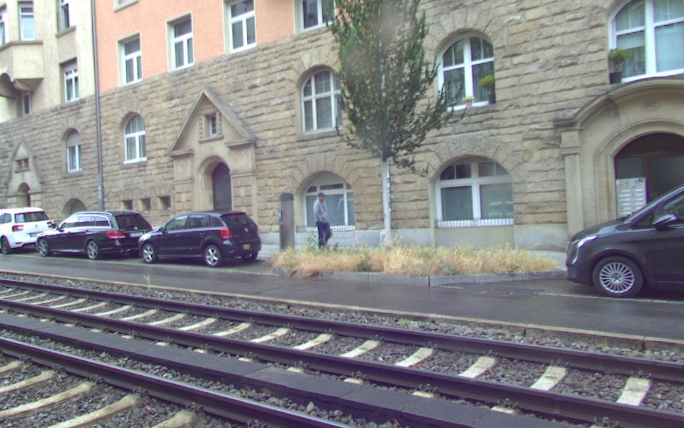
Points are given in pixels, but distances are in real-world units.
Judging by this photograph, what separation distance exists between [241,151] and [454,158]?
740cm

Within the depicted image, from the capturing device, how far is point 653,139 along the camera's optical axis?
14686 millimetres

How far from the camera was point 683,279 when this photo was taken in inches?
378

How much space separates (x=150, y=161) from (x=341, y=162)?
8958mm

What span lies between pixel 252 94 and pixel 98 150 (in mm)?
8932

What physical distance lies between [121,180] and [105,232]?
728cm

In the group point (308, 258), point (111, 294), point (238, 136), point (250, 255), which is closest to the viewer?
point (111, 294)

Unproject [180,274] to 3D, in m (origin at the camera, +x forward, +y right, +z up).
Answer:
(14.09, -3.91, -1.44)

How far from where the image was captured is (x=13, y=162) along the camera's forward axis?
28663 mm

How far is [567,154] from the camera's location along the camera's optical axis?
1497 cm

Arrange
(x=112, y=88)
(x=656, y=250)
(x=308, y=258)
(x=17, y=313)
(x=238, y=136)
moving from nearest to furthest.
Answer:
1. (x=17, y=313)
2. (x=656, y=250)
3. (x=308, y=258)
4. (x=238, y=136)
5. (x=112, y=88)

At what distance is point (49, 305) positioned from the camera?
10.1 m

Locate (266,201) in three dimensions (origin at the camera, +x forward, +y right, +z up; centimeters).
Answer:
(1995, -255, 43)

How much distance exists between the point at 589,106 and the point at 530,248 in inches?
145

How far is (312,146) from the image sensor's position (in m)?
18.9

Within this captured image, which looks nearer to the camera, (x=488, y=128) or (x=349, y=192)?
(x=488, y=128)

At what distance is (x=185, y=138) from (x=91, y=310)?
13.3 m

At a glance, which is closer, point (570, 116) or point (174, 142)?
point (570, 116)

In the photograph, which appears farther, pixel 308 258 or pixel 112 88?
pixel 112 88

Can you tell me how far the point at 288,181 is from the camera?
63.8ft

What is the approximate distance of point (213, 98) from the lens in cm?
2081

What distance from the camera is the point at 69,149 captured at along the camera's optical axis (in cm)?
2685

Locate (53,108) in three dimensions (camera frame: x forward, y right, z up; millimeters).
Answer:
(26892, -13802, 4907)
